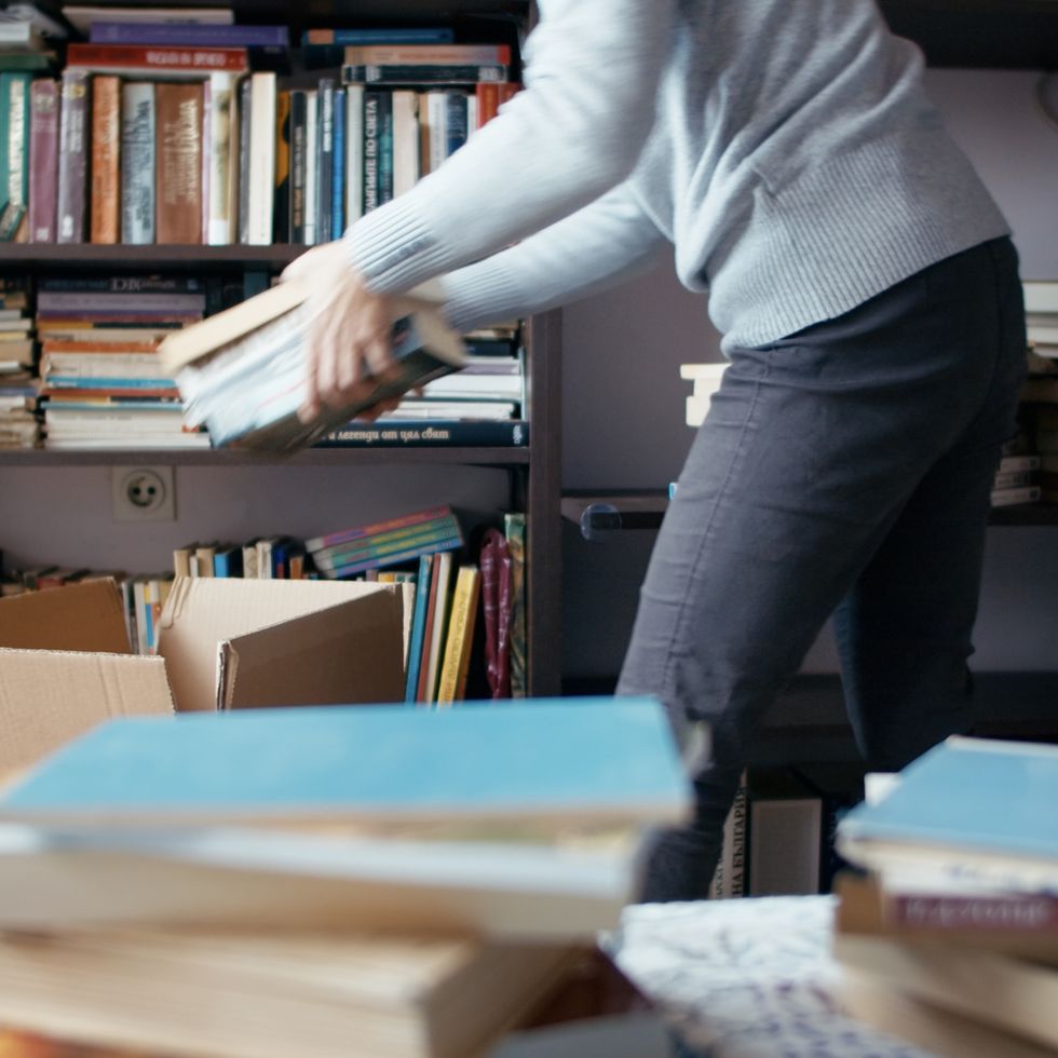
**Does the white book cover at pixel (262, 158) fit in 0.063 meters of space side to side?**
yes

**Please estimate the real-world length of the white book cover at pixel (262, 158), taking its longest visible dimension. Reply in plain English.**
The true length of the white book cover at pixel (262, 158), not its pixel size, is 0.24 meters.

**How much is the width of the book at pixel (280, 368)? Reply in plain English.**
The book at pixel (280, 368) is roughly 0.15 meters across.

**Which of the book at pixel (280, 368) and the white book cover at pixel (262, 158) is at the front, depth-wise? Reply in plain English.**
Of the book at pixel (280, 368) and the white book cover at pixel (262, 158), the one in front from the camera's view is the book.

